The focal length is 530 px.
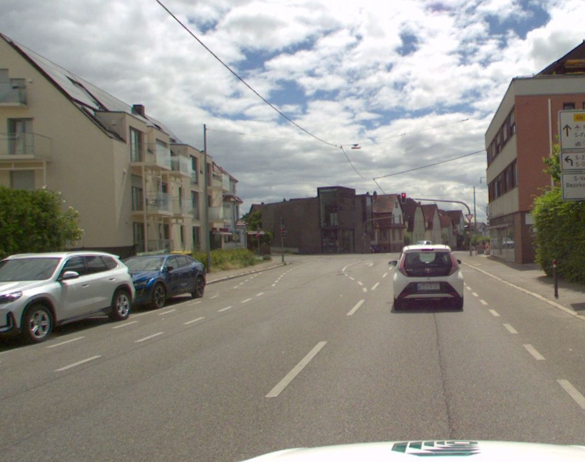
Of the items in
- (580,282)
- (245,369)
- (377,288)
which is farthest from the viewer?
(377,288)

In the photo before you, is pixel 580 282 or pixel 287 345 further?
pixel 580 282

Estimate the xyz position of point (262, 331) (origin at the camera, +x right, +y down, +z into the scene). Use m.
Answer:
(-0.42, 1.76, 9.78)

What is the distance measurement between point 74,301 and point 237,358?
5714 millimetres

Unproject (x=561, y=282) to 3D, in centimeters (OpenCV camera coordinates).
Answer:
(853, 163, 1524)

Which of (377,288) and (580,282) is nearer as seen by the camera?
(580,282)

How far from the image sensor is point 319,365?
675 cm

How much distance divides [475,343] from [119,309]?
902 centimetres

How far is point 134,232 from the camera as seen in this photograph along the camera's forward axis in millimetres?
34251

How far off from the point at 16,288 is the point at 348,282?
39.2 feet

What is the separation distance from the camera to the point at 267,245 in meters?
77.0

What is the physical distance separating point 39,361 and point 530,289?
11.8m

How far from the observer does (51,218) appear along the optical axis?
18.3 m

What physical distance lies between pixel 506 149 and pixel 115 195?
22824 millimetres

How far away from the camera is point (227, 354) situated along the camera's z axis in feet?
25.7

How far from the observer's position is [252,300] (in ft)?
52.8

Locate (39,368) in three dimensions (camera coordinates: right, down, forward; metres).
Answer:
(-3.35, 1.91, 8.52)

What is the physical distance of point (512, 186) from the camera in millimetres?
30258

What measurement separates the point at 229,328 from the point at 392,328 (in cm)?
312

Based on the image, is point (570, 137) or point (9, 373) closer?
point (9, 373)

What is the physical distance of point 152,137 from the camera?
37237 millimetres

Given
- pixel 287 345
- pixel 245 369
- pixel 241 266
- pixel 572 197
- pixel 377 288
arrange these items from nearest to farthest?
pixel 245 369
pixel 287 345
pixel 572 197
pixel 377 288
pixel 241 266

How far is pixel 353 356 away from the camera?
718 centimetres
